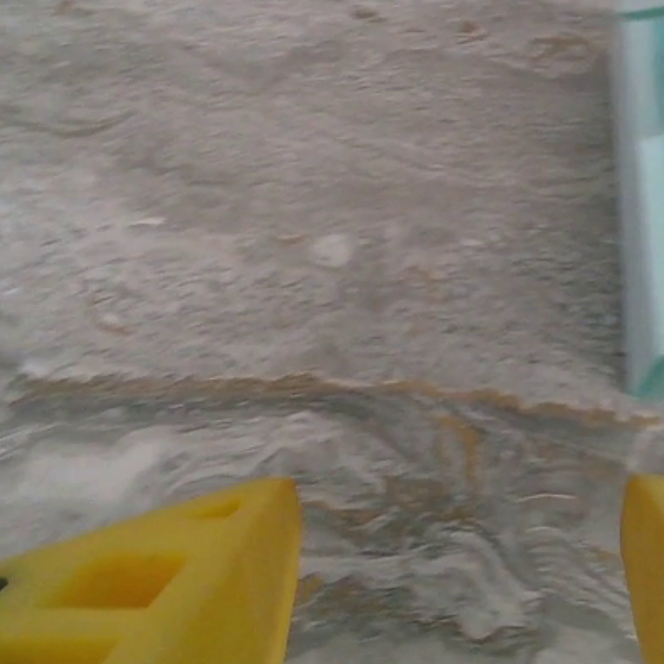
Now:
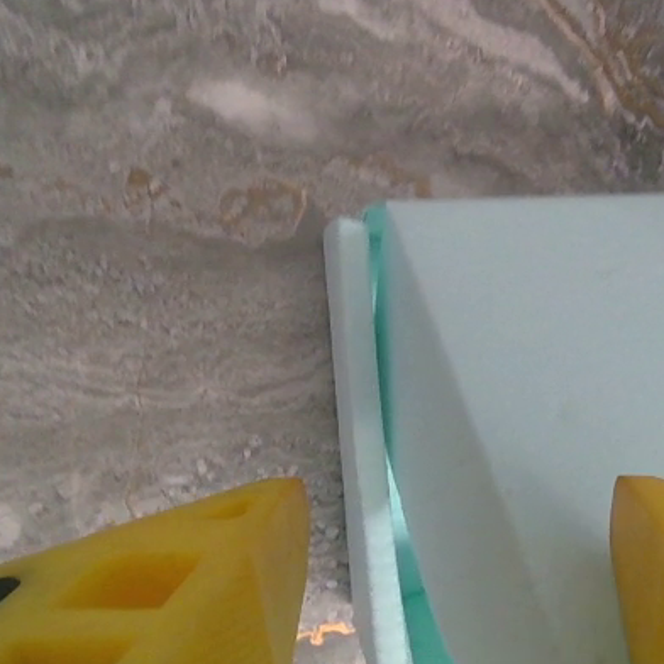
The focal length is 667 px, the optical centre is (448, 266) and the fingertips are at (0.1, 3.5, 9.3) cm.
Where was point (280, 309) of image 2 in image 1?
[572, 123]
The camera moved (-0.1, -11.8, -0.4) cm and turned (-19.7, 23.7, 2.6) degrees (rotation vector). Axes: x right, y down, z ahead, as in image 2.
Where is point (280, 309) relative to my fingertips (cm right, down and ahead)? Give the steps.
Match in image 1: (572, 123)
Lens distortion: small
Without the rotation = (572, 123) rotated by (19.7, -23.7, -2.6) degrees = (273, -154)
Disparity in y = -154 − 309 = -463 px
Pixels from centre = -154 − 266 = -420 px
Depth = (focal length × move down − pixels from centre × move ahead) / disparity = (667 × (-11.8) − (-420) × (-0.4)) / (-463) = (-7870.6 − 168) / (-463) = -8038.6 / (-463) = 17.4 cm
Right of the camera = (x − centre x) × depth / focal length = (280 − 448) × 17.4 / 667 = -4.4 cm
Down from the camera = (y − centre y) × depth / focal length = (309 − 266) × 17.4 / 667 = 1.1 cm
From the fingertips = (right, down, depth) − fingertips = (-4.4, 1.1, 17.4) − (0.1, 3.5, 9.3) = (-4.5, -2.4, 8.1) cm
Between the fingers? no
